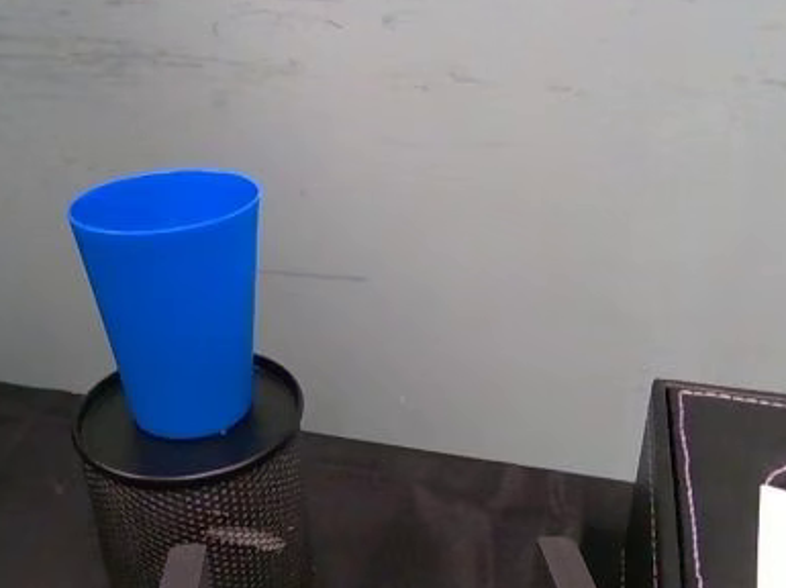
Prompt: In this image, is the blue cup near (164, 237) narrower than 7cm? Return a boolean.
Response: true

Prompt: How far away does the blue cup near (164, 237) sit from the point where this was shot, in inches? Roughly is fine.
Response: The depth is 9in.

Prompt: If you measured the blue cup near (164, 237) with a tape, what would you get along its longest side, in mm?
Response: Probably 94mm.

